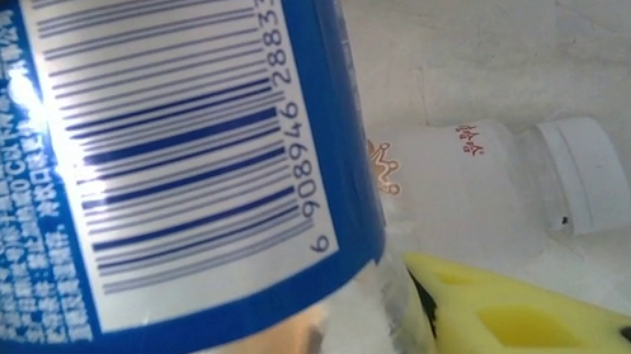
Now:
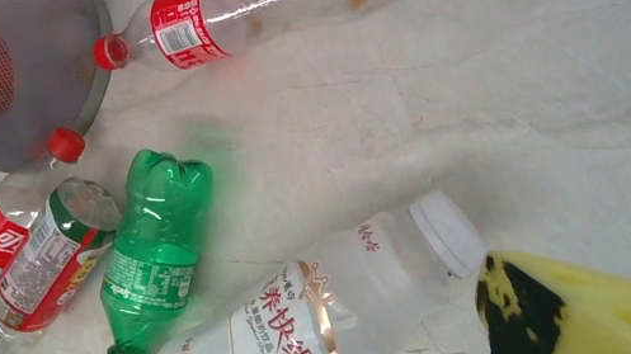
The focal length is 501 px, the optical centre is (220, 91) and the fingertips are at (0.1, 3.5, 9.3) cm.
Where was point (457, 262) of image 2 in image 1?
[586, 206]
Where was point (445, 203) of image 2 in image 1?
[600, 132]
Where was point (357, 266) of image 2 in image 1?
[443, 164]
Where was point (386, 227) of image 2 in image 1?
[499, 135]
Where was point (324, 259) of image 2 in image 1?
[397, 144]
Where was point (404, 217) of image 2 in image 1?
[520, 135]
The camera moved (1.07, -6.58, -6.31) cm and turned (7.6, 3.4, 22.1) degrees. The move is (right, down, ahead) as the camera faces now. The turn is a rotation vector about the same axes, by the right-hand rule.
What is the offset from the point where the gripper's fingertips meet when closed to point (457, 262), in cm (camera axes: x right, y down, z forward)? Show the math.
Match in image 1: (586, 206)
Lens distortion: small
With the camera's turn undone = (586, 206) rotated by (-7.6, -3.4, -22.1) degrees = (578, 130)
Disparity in y = 130 - 262 = -132 px
Pixels from centre = 130 - 91 = 39 px
Depth = (focal length * move down - pixels from centre * move ahead) / disparity = (501 * (-6.58) - 39 * (-6.31)) / (-132) = (-3296.58 - (-246.09)) / (-132) = -3050.49 / (-132) = 23.1 cm
Right of the camera ≈ 11.1 cm
Down from the camera ≈ 7.9 cm
Offset = (right, down, depth) - fingertips = (11.1, 7.9, 23.1) - (0.1, 3.5, 9.3) = (11.0, 4.4, 13.8) cm
Between the fingers? no
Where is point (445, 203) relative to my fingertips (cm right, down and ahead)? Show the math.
Match in image 1: (600, 132)
Lens distortion: small
With the camera's turn undone = (600, 132) rotated by (-7.6, -3.4, -22.1) degrees = (556, 59)
Disparity in y = 59 - 203 = -144 px
Pixels from centre = 59 - 91 = -32 px
Depth = (focal length * move down - pixels from centre * move ahead) / disparity = (501 * (-6.58) - (-32) * (-6.31)) / (-144) = (-3296.58 - 201.92) / (-144) = -3498.5 / (-144) = 24.3 cm
Right of the camera = (x - centre x) * depth / focal length = (445 - 220) * 24.3 / 501 = 10.9 cm
Down from the camera = (y - centre y) * depth / focal length = (203 - 91) * 24.3 / 501 = 5.4 cm
Offset = (right, down, depth) - fingertips = (10.9, 5.4, 24.3) - (0.1, 3.5, 9.3) = (10.8, 1.9, 15.0) cm
Between the fingers? no
